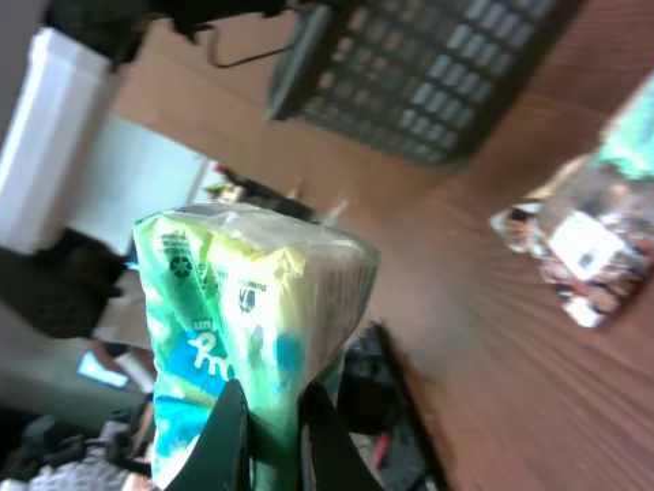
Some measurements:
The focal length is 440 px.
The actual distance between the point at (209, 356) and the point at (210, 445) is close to 4.1 cm.
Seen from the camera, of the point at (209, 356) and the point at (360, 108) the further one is the point at (360, 108).
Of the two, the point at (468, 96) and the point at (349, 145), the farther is the point at (349, 145).
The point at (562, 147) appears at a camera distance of 48.3 cm.
